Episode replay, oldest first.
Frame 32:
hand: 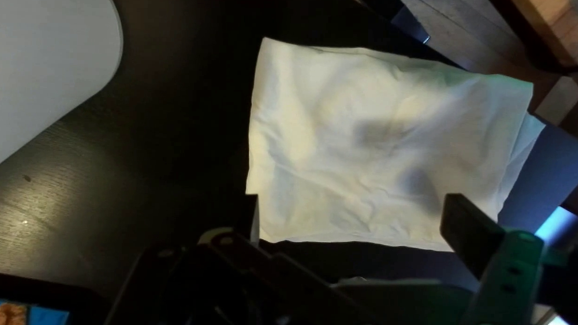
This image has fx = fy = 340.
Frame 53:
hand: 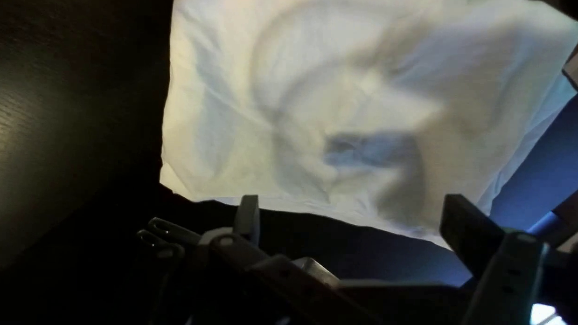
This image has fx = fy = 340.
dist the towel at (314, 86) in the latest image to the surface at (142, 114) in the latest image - 160 millimeters.
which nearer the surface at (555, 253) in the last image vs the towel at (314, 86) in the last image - The surface at (555, 253) in the last image.
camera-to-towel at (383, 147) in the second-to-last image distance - 440 millimeters.
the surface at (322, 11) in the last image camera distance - 282 millimeters.
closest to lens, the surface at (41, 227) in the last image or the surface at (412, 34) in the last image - The surface at (412, 34) in the last image.
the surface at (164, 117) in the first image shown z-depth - 407 millimeters.
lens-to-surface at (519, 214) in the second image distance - 417 millimeters.
